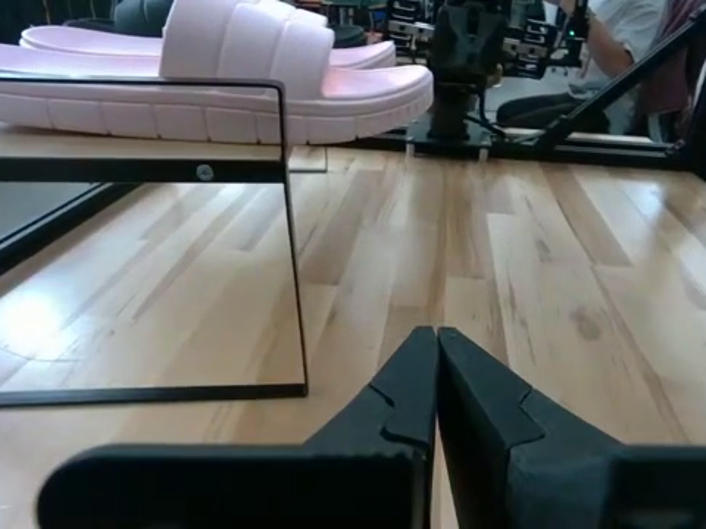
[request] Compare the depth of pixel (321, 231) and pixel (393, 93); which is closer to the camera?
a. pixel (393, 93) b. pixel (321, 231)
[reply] a.
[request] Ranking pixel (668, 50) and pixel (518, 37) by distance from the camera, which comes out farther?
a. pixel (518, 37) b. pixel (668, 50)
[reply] b.
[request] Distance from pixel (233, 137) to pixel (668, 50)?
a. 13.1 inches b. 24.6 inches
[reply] b.
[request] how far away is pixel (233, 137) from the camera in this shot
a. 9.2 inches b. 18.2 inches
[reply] a.
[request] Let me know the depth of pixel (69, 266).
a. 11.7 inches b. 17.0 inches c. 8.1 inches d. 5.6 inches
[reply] b.
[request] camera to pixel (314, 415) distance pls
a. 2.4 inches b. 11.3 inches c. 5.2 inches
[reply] b.
